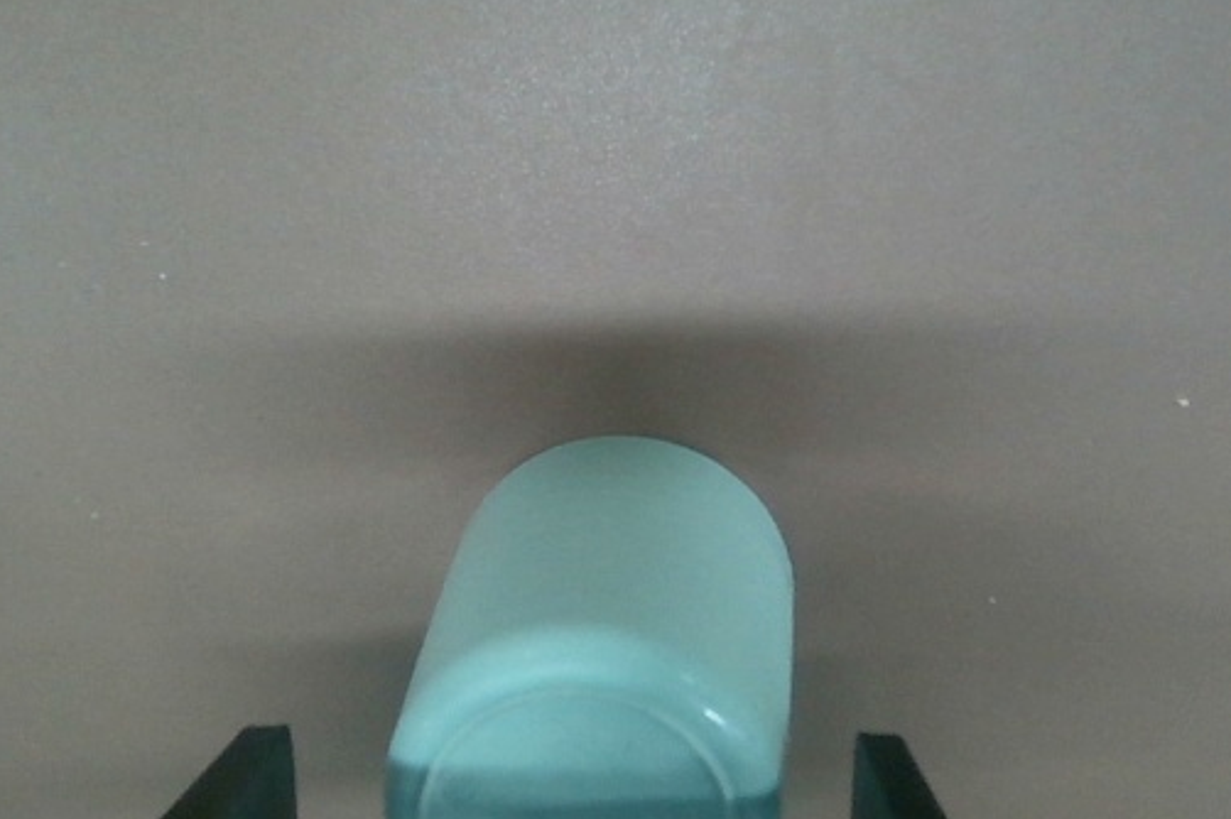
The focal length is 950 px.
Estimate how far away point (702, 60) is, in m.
0.188
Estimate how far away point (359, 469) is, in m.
0.206
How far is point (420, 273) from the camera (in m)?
0.198
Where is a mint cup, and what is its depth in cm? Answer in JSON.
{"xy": [604, 739], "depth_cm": 12.5}
